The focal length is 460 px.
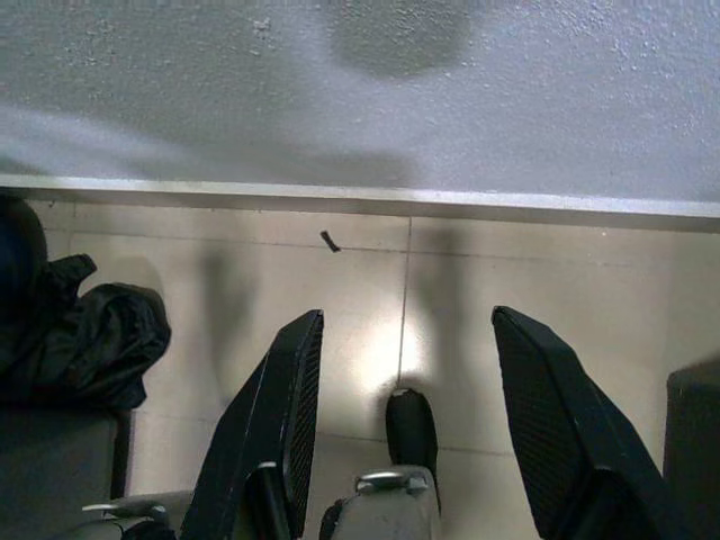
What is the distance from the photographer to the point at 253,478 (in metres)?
0.068

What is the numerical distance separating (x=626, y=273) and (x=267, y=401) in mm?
703

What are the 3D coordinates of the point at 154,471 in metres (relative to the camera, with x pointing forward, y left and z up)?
(0.719, 0.327, -0.329)

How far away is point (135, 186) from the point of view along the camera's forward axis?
2.135 feet

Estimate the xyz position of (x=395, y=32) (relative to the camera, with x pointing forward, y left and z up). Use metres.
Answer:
(0.261, -0.020, 0.134)

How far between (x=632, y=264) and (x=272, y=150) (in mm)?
532

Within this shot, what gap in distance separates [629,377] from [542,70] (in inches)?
20.77

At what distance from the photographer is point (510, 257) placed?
0.678 m

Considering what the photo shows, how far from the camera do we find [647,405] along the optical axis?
2.093ft

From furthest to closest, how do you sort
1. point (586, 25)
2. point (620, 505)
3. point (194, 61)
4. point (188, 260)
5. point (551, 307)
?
point (188, 260) → point (551, 307) → point (194, 61) → point (586, 25) → point (620, 505)

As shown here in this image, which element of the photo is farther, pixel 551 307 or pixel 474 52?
pixel 551 307

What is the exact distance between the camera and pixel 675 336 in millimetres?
641

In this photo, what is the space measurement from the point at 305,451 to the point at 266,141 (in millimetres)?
408

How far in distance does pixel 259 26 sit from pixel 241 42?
2.3 cm

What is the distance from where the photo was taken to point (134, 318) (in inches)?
27.83

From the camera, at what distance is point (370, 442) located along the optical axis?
68.0 cm

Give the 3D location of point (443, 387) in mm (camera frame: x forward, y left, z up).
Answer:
(675, -123, -183)

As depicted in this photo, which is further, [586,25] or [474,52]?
[474,52]

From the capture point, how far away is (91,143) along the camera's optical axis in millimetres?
500

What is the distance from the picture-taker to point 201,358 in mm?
726

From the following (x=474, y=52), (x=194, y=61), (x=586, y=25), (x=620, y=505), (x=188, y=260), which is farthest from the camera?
(x=188, y=260)

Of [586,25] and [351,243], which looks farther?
[351,243]

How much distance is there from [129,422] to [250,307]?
0.885ft
